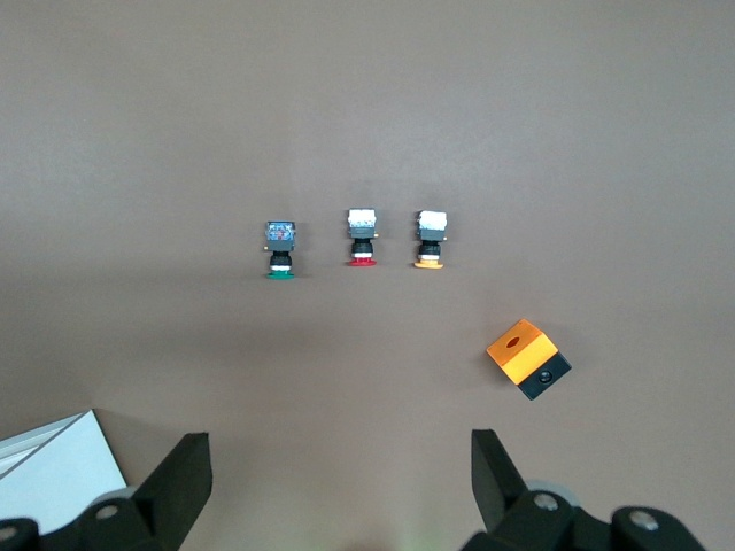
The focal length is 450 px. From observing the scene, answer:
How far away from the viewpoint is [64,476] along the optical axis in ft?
1.84

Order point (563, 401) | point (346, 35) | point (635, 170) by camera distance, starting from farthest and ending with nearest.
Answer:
point (563, 401) > point (635, 170) > point (346, 35)

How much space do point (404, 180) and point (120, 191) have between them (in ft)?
1.28

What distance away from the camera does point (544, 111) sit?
1.972 feet

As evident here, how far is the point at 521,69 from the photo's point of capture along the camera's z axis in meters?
0.59

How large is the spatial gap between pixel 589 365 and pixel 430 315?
0.26 meters

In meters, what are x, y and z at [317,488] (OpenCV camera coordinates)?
(-0.082, 0.328, 0.686)

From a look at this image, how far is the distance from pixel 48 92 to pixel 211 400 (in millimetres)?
470

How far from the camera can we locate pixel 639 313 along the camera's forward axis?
65.2 centimetres

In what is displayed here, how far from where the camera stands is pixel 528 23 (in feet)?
1.91

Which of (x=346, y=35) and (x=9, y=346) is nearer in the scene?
(x=346, y=35)

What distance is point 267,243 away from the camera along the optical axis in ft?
2.04

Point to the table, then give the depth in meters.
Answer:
[339, 450], 0.676 meters

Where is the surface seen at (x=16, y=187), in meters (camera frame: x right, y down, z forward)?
(-0.479, -0.121, 0.596)

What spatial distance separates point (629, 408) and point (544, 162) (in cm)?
39.9

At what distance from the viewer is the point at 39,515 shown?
51.1 centimetres

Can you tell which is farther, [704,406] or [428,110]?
[704,406]

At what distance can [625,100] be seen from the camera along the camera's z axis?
1.973 feet
